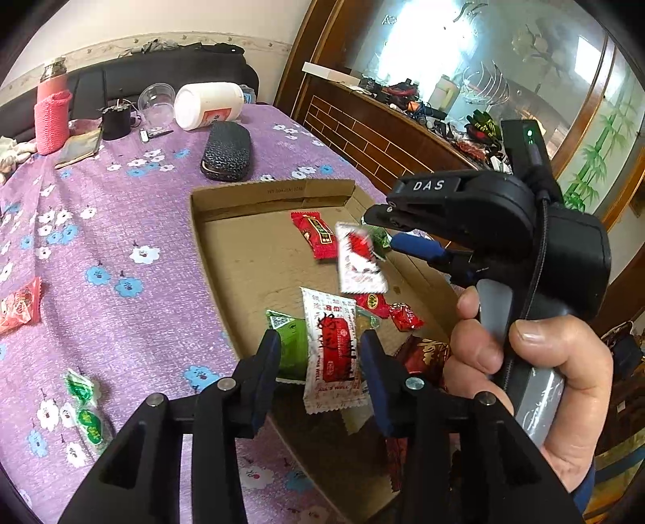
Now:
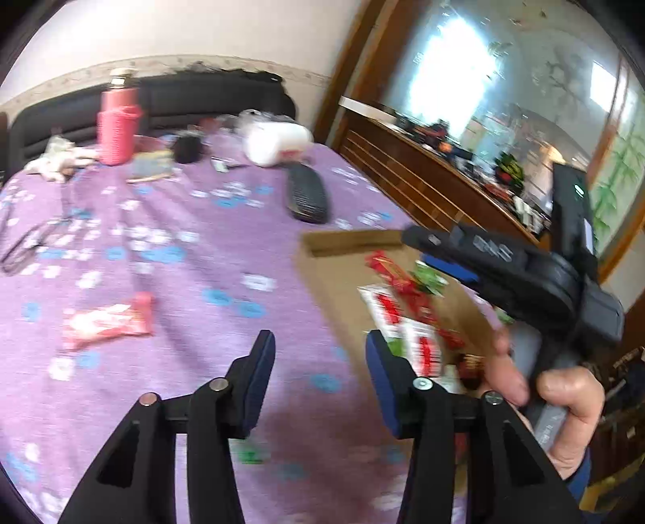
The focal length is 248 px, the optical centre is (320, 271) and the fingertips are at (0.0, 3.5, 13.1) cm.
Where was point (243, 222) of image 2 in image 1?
[148, 189]
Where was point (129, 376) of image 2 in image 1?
[24, 366]
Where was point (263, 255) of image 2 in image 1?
[159, 222]
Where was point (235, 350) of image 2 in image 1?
[105, 335]
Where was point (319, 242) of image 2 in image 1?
[219, 199]
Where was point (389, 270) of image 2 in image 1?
[317, 229]
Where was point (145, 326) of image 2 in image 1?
[33, 313]
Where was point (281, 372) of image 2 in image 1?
[148, 364]
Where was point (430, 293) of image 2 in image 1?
[374, 257]
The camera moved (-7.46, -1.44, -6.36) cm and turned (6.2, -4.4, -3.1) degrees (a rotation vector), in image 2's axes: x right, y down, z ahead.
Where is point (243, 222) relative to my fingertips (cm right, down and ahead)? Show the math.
In image 1: (148, 189)
Lens distortion: too large to triangulate
Depth by eye ≈ 30.9 cm
Right of the camera ≈ -10.1 cm
Down from the camera ≈ -6.4 cm
From the fingertips = (right, down, depth) - fingertips = (-10.1, -6.4, 30.9) - (0.0, 3.5, 13.1) = (-10.1, -9.9, 17.8) cm
Would the fingertips close on that exact spot? no
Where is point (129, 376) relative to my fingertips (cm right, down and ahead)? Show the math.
In image 1: (24, 366)
Lens distortion: too large to triangulate
Depth by eye ≈ 13.9 cm
Right of the camera ≈ -15.1 cm
Down from the camera ≈ 8.3 cm
From the fingertips = (right, down, depth) - fingertips = (-15.1, 8.3, 13.9) - (0.0, 3.5, 13.1) = (-15.1, 4.8, 0.8) cm
Would the fingertips close on that exact spot? no
